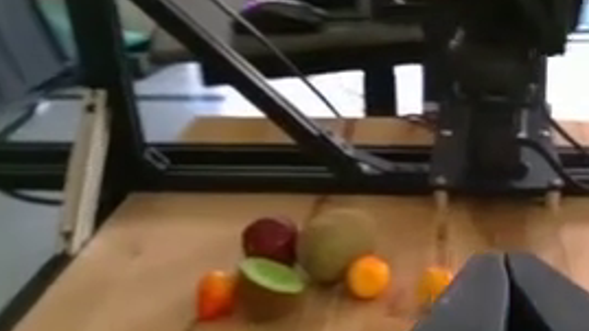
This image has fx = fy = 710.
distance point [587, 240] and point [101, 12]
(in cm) ~47.1 cm
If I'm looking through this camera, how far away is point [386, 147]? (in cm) ~73.7 cm
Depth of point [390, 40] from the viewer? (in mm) ~953 mm
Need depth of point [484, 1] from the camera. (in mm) ~400 mm
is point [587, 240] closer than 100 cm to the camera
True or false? True
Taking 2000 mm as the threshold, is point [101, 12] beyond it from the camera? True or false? False
